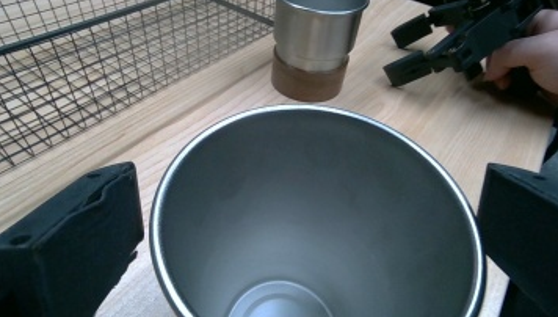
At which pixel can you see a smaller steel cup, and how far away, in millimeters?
(318, 33), 263 millimeters

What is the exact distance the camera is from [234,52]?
1.173ft

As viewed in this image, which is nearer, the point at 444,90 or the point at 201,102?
the point at 201,102

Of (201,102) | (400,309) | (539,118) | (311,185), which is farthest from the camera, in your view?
(539,118)

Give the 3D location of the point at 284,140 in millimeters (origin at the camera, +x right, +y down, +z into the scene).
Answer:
(2, -7, 125)

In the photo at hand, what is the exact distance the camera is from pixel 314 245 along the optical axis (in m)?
0.155

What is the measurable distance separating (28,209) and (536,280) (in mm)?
247

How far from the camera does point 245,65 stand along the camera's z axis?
1.126ft

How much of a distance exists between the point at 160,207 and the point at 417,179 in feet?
0.264

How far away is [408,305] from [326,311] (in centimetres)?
5.6

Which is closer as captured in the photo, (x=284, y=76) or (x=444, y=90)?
(x=284, y=76)

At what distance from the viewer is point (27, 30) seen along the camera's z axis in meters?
0.353

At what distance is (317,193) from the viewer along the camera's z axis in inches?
5.52

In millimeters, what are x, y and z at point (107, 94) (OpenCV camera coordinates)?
(-148, -55, 288)

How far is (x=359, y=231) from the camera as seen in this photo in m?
0.138

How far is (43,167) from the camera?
22.8 centimetres

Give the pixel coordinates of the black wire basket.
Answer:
(58, 60)

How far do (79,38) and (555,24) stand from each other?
450 millimetres

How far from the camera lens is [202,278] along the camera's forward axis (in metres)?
0.128
